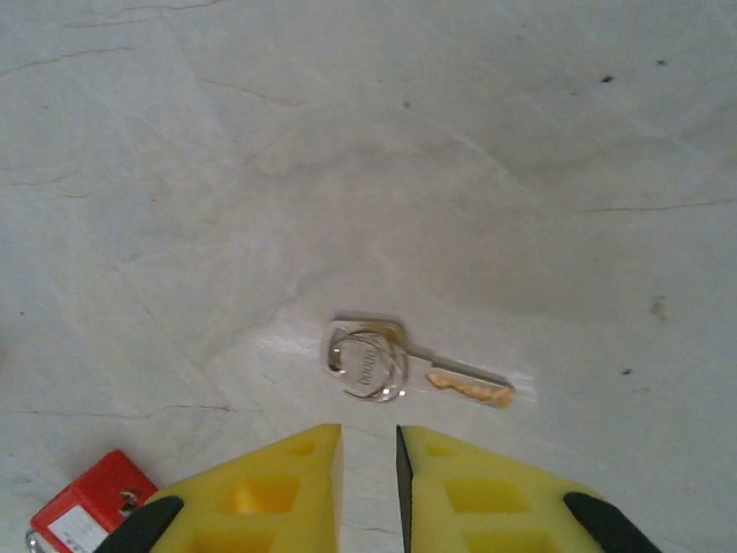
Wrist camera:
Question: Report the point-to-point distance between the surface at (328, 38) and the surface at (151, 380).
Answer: 12.6 cm.

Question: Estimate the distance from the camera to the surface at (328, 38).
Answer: 9.9 cm.

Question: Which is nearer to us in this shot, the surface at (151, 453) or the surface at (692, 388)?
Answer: The surface at (692, 388).

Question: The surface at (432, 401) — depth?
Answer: 12.7 cm.

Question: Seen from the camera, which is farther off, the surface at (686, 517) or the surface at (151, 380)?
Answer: The surface at (151, 380).

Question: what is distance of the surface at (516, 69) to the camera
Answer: 9.1 cm.

